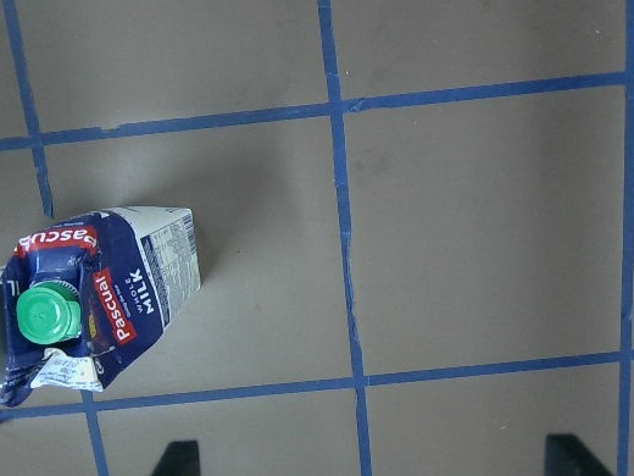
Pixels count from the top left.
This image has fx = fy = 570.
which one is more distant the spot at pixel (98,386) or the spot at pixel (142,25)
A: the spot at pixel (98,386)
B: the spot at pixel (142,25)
B: the spot at pixel (142,25)
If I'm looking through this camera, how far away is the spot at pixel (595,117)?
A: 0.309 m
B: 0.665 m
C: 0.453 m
C: 0.453 m
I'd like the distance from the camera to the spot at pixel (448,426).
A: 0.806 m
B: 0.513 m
B: 0.513 m
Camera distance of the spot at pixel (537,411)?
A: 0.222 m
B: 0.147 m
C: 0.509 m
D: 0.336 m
C: 0.509 m
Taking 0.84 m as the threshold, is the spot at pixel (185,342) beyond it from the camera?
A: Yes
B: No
B: No
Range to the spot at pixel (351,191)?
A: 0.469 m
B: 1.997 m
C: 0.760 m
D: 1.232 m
A: 0.469 m
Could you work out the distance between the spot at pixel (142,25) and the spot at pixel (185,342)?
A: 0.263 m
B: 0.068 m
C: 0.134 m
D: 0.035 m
A: 0.263 m
